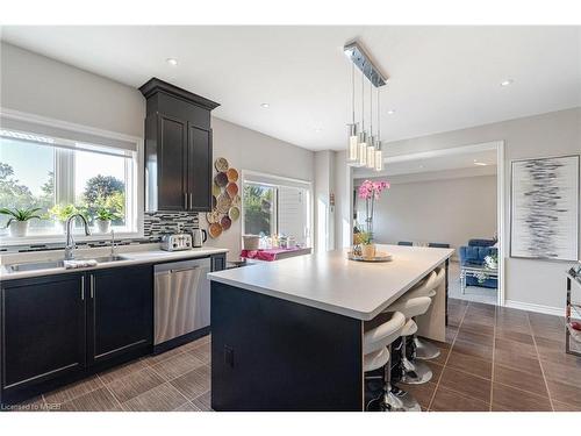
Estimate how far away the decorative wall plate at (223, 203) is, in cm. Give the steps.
Opposite edges: (224, 191), (224, 213)
Real span ≈ 30.3 cm
Apparent span = 213 − 191 = 22 px
Focal length ≈ 270 px
Distance from the camera = focal length × real span ÷ apparent span = 270 × 30.3 ÷ 22 = 371.9 cm
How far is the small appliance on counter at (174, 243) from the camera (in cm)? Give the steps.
Opposite edges: (161, 243), (192, 241)
Real span ≈ 35.0 cm
Apparent span = √((192 − 161)² + (243 − 241)²) = 31 px
Distance from the camera = focal length × real span ÷ apparent span = 270 × 35.0 ÷ 31 = 304.8 cm
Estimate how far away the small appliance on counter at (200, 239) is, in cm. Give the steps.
Opposite edges: (199, 228), (199, 247)
Real span ≈ 22.9 cm
Apparent span = 247 − 228 = 19 px
Distance from the camera = focal length × real span ÷ apparent span = 270 × 22.9 ÷ 19 = 325.4 cm
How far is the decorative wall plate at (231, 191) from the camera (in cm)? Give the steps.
Opposite edges: (232, 182), (232, 198)
Real span ≈ 24.1 cm
Apparent span = 198 − 182 = 16 px
Distance from the camera = focal length × real span ÷ apparent span = 270 × 24.1 ÷ 16 = 406.7 cm
